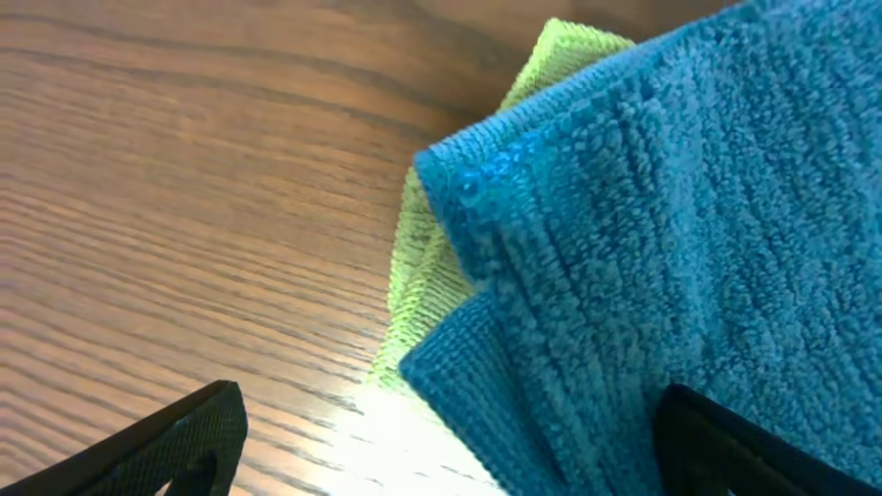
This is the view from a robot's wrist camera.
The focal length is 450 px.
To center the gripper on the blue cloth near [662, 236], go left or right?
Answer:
right
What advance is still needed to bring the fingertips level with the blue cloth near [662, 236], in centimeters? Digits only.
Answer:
1.4
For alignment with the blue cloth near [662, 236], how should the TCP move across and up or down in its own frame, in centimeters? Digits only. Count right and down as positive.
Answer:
(4.6, -3.4)
